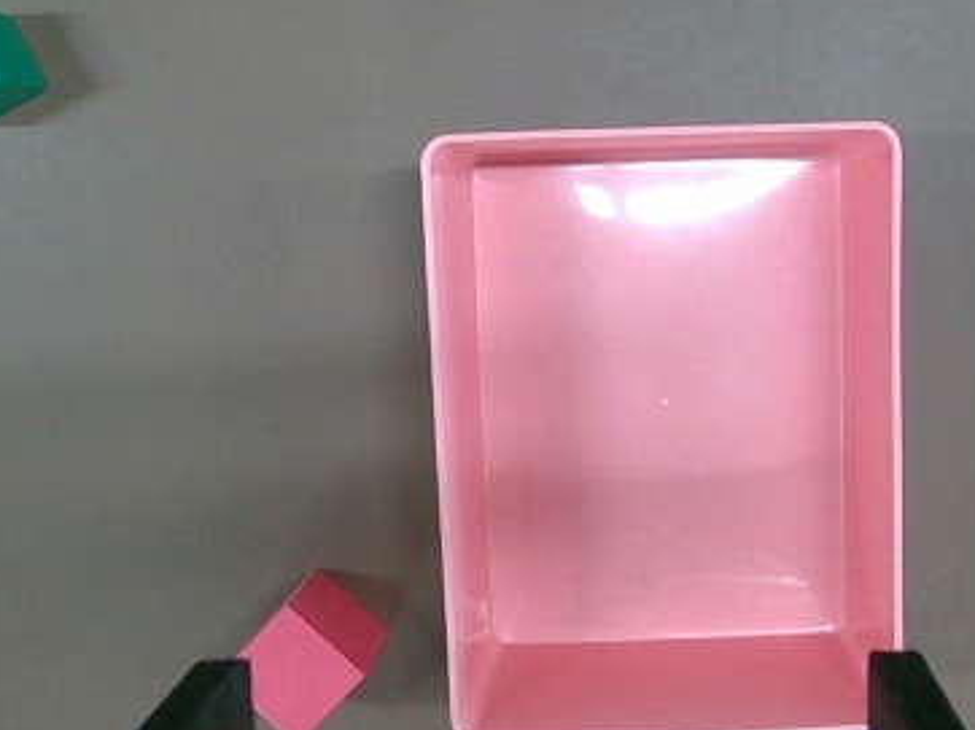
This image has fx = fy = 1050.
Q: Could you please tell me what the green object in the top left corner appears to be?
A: It appears to be a green block, only partly in view.
Q: what sideways move puts the gripper in line with the pink bin at (451, 426)? Report lengths in cm. Use signs: + is left.
A: +8.1
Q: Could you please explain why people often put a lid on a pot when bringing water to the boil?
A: A lid keeps heat and steam in, so the water boils sooner.
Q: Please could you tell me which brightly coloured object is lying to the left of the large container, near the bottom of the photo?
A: A reddish-pink block is lying to the left of the container.
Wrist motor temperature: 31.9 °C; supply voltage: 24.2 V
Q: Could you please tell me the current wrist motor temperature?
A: The wrist motor temperature is 31.9 °C.
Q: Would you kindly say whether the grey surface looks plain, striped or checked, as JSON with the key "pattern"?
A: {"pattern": "plain"}
